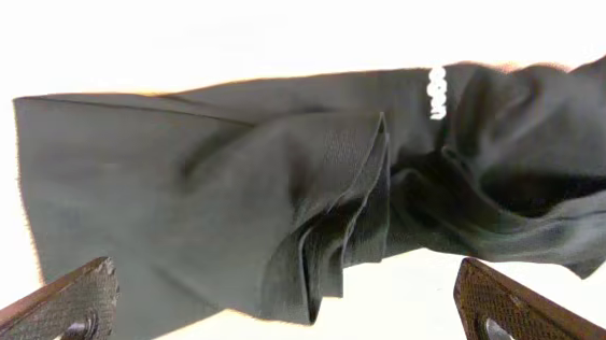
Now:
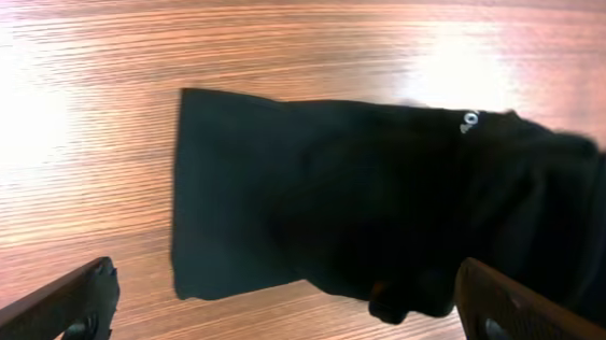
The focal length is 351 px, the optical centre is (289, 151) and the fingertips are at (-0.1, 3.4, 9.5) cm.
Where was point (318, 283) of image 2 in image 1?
[249, 308]
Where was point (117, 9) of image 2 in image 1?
out of view
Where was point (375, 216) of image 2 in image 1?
[304, 219]
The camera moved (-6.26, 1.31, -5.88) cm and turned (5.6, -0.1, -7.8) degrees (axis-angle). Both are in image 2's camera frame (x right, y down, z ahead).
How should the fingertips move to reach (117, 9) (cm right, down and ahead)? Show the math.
In image 1: out of view, so can't triangulate
Depth by eye: about 21.8 cm
Right of the camera: about -10.8 cm
Down from the camera: about -9.0 cm
Offset = (right, down, depth) - fingertips = (-10.8, -9.0, 21.8) - (-0.1, 3.4, 9.5) = (-10.7, -12.4, 12.3) cm
Between the fingers? no
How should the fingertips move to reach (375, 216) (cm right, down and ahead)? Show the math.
In image 1: (304, 219)
Lens distortion: small
Without the rotation = (304, 219) rotated by (-5.6, 0.1, 7.8) degrees = (293, 257)
Parallax in x = 293 - 375 = -82 px
Pixels from centre = 293 - 289 = 4 px
Depth = (focal length * move right - pixels from centre * move ahead) / parallax = (351 * (-6.26) - 4 * (-5.88)) / (-82) = (-2197.26 - (-23.52)) / (-82) = -2173.74 / (-82) = 26.5 cm
Right of the camera = (x - centre x) * depth / focal length = (375 - 289) * 26.5 / 351 = 6.5 cm
Down from the camera = (y - centre y) * depth / focal length = (216 - 151) * 26.5 / 351 = 4.9 cm
Offset = (right, down, depth) - fingertips = (6.5, 4.9, 26.5) - (-0.1, 3.4, 9.5) = (6.6, 1.5, 17.0) cm
Between the fingers? no
